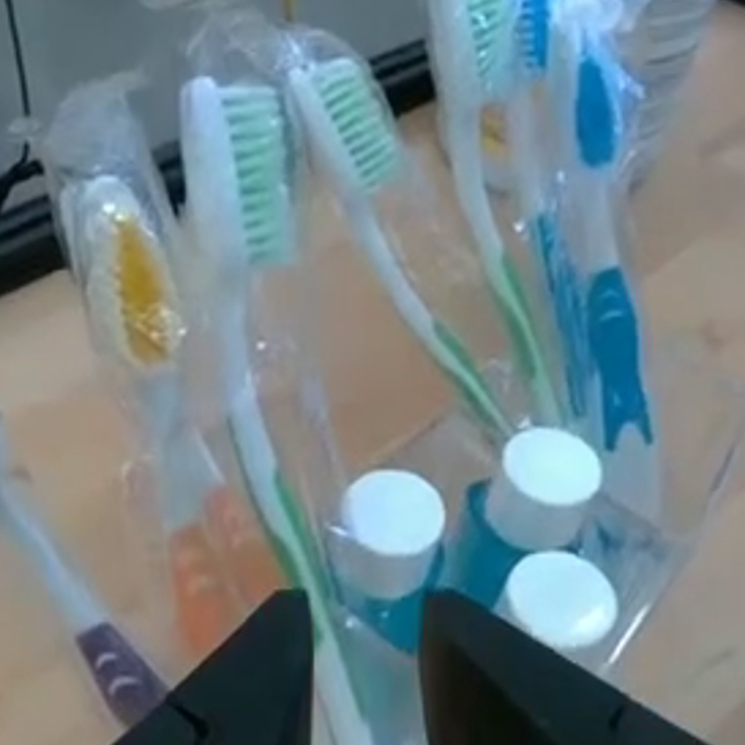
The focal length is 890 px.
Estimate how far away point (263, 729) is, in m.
0.070
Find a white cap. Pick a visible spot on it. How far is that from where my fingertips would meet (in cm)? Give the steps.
Where the fingertips would meet: at (359, 619), depth ~ 11.0 cm
White cap: at (558, 596), depth ~ 17.9 cm
Forward = object depth - fingertip depth = 17.9 - 11.0 = 6.9 cm
Right of the fingertips ~ 4.7 cm
Down from the fingertips ~ 0.8 cm
Total distance = sqrt(forward**2 + right**2 + down**2) = sqrt(6.9**2 + 4.7**2 + 0.8**2) = 8.4 cm
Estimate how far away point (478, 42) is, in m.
0.189
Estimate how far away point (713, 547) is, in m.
0.297
